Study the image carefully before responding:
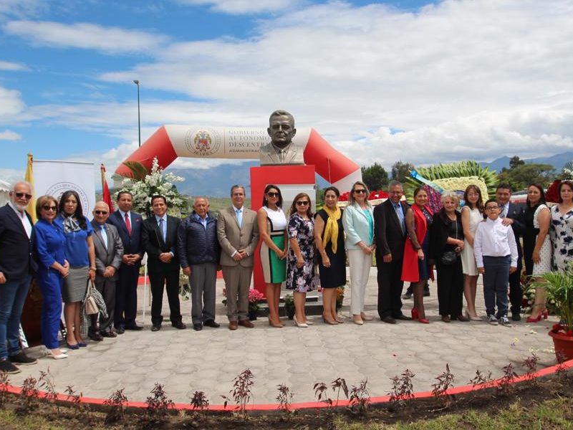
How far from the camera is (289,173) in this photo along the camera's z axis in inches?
256

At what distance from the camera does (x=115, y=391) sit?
12.5 ft

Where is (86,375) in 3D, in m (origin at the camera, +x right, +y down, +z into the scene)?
(-1.63, 1.31, 4.23)

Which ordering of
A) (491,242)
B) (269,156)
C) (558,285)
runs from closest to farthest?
(558,285), (491,242), (269,156)

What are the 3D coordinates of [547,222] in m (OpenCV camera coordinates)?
(2.92, 0.08, 5.65)

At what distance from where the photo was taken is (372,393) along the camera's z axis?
143 inches

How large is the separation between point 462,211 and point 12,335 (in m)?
4.72

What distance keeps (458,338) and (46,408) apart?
12.2 feet

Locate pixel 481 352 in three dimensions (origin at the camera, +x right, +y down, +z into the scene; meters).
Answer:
(1.77, 1.25, 4.60)

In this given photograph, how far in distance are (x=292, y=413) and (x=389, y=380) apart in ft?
3.42

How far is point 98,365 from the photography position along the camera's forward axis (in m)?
4.51

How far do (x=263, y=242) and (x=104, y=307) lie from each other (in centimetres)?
180

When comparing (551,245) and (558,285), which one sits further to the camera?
(551,245)

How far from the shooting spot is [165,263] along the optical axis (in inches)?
227

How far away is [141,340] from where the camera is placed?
538cm

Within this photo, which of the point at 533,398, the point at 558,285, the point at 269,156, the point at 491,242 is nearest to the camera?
the point at 533,398

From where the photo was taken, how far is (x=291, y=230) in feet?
18.6

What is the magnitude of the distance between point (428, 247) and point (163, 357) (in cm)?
325

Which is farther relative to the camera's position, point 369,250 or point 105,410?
point 369,250

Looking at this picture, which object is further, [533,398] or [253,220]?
[253,220]

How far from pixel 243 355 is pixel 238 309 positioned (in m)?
1.25

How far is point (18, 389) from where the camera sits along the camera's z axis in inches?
148

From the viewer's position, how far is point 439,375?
3983mm
